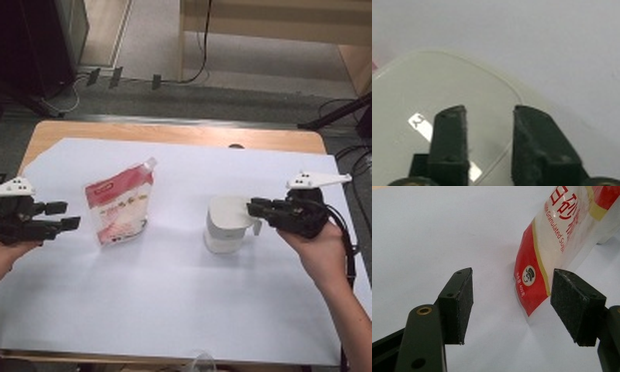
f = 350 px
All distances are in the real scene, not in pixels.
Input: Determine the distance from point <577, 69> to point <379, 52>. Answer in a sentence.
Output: I get 19.1 cm.
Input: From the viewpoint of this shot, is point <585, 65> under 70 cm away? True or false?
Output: True.
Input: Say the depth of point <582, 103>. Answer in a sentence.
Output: The depth is 27.5 cm.
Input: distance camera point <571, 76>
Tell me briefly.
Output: 29.5 cm or so.
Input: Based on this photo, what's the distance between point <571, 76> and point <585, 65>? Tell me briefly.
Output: Roughly 1.7 cm in a straight line.
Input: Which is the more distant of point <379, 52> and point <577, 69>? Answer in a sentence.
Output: I think point <379, 52>.
